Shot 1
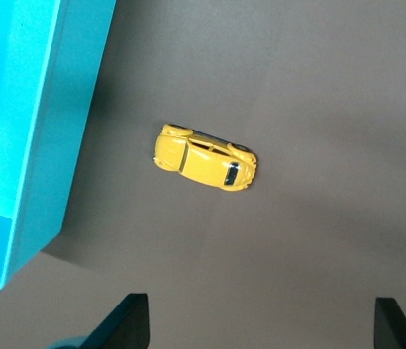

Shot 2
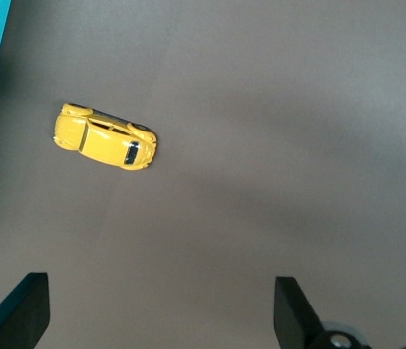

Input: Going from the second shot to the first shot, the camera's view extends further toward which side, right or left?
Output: left
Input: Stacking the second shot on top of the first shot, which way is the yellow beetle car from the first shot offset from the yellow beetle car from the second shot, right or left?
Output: right
